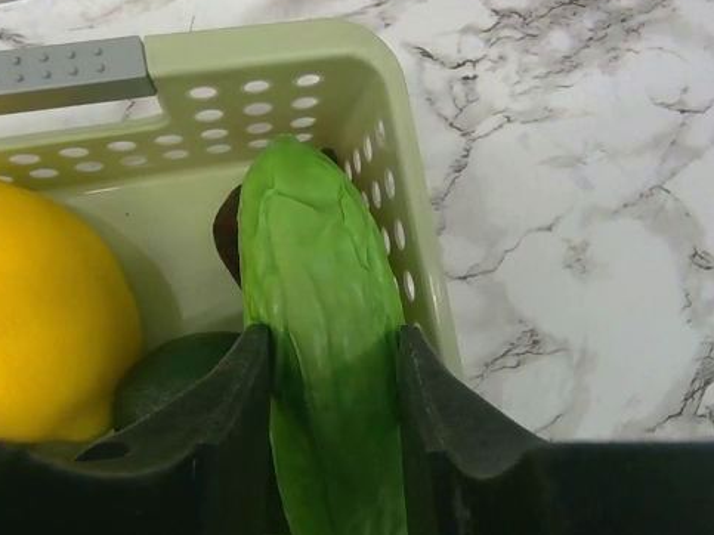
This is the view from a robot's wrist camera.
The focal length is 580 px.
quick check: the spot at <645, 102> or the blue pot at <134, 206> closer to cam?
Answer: Not in the image.
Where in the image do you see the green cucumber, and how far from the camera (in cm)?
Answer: <318, 277>, 13.7 cm
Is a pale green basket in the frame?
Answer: Yep.
